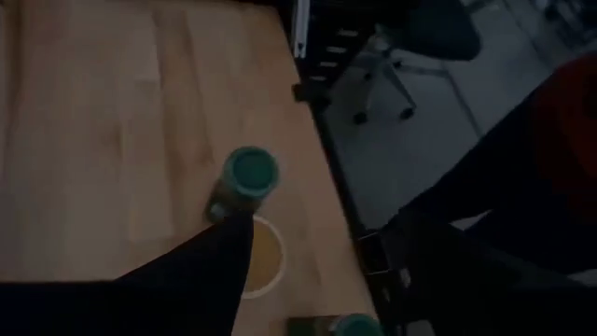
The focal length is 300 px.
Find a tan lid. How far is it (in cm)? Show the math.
Location: (263, 257)
Endpoints: (262, 294), (272, 224)
Apparent span = sqrt((272 - 262)^2 + (294 - 224)^2) = 71 px
Real span: about 4.9 cm
Distance from the camera = focal length * real span / apparent span = 300 * 4.9 / 71 = 20.7 cm
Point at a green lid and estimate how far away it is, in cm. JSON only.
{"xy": [250, 173], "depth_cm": 24.7}
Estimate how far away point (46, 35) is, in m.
0.337
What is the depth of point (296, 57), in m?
0.483
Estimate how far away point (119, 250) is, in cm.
28.0
